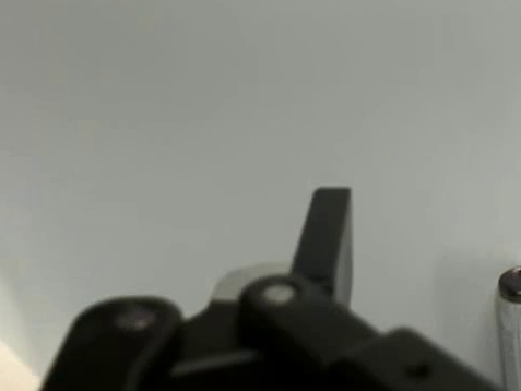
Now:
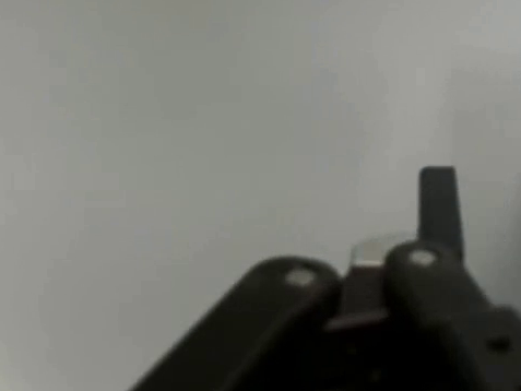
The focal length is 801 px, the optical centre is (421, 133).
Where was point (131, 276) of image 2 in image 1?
hidden
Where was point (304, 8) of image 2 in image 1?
[351, 225]
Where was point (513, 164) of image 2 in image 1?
[474, 315]
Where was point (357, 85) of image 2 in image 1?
[382, 268]
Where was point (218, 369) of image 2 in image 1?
on the gripper
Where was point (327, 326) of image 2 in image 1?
on the gripper
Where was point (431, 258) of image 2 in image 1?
on the gripper
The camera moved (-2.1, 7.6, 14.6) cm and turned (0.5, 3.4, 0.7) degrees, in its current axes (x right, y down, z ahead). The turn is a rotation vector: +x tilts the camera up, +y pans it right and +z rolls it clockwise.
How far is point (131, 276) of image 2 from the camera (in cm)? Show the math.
In image 1: hidden, so can't triangulate
Depth: about 23.0 cm
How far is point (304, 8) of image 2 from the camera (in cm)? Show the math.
In image 1: (351, 225)
Lens distortion: small
Corrected for the turn = (351, 225) rotated by (-0.5, -3.4, -0.7) degrees = (304, 234)
Shift in y = 234 - 8 = 226 px
Pixels from centre = 234 - 133 = 101 px
Depth = (focal length * move down - pixels from centre * move ahead) / shift = (801 * 7.6 - 101 * 14.6) / 226 = (6087.6 - 1474.6) / 226 = 4613 / 226 = 20.4 cm
